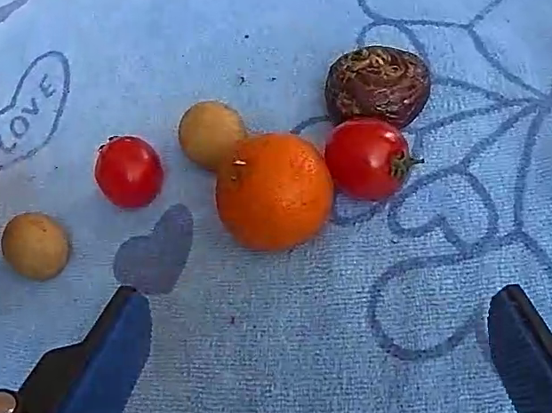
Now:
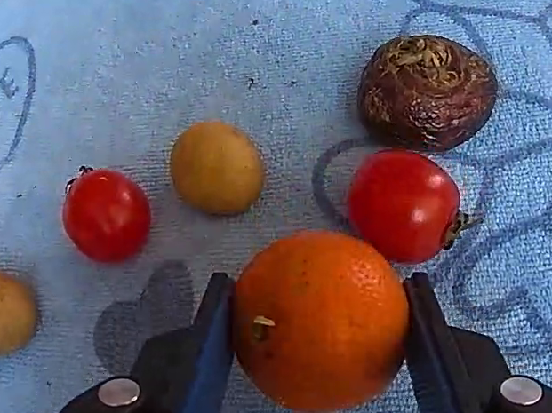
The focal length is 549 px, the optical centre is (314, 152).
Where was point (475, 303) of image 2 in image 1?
[404, 226]
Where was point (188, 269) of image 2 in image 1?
[190, 210]
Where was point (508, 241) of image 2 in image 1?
[432, 182]
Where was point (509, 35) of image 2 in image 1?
[442, 39]
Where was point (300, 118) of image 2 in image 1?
[278, 103]
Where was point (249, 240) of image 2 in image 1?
hidden
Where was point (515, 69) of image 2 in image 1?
[444, 63]
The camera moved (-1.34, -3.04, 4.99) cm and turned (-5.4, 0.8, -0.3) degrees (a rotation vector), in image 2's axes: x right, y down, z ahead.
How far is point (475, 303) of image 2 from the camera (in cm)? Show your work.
In image 1: (404, 226)
Lens distortion: too large to triangulate
Depth by eye: about 13.0 cm
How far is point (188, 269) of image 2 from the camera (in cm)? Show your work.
In image 1: (190, 210)
Lens distortion: small
Corrected for the turn = (190, 210) rotated by (5.4, -0.8, 0.3) degrees = (182, 157)
Disparity in y = 157 - 269 = -112 px
Pixels from centre = 157 - 152 = 5 px
Depth = (focal length * move down - pixels from centre * move ahead) / disparity = (549 * (-3.04) - 5 * 4.99) / (-112) = (-1668.96 - 24.95) / (-112) = -1693.91 / (-112) = 15.1 cm
